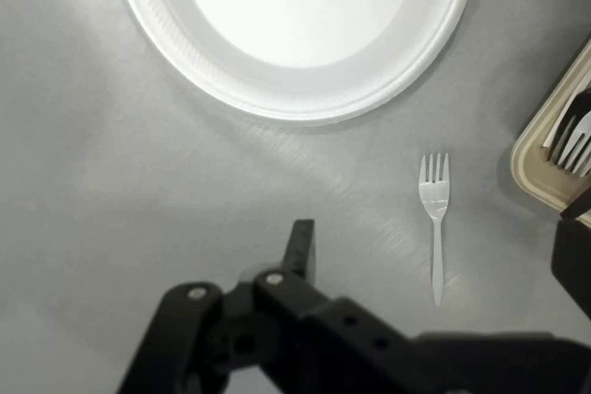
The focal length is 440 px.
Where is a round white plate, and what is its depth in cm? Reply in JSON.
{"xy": [303, 37], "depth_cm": 30.6}
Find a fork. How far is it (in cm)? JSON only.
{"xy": [434, 178], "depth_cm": 34.5}
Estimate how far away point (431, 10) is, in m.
0.282
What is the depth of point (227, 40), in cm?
30.8
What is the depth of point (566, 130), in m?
0.309
